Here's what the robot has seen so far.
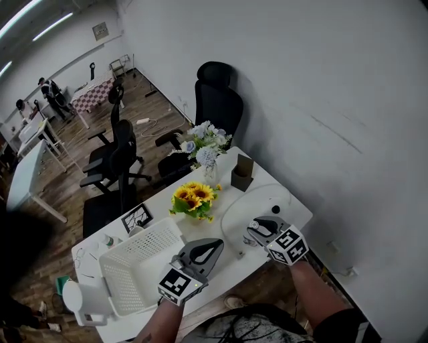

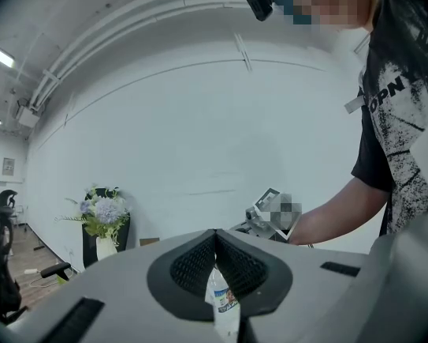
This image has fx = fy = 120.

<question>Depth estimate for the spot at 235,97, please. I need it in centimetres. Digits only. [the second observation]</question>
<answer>79.2</answer>
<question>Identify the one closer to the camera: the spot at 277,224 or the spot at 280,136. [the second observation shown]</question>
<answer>spot at 277,224</answer>
